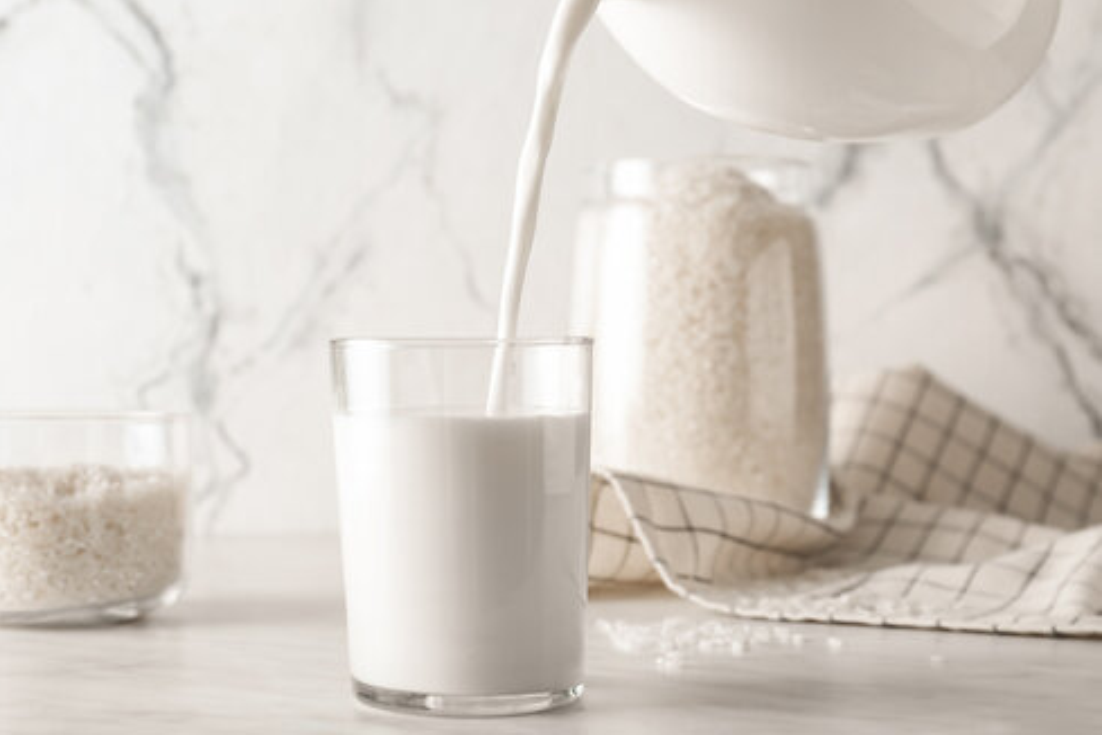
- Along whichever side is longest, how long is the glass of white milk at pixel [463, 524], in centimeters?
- around 11.9 centimeters
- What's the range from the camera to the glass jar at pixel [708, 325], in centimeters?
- Estimated at 115.7 centimeters.
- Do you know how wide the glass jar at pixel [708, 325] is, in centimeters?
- Approximately 10.3 centimeters.
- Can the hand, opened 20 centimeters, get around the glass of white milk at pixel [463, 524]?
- Yep
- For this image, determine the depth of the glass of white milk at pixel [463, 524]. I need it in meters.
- Depth: 0.833 meters.
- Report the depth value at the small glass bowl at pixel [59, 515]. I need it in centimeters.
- About 99.4 centimeters.
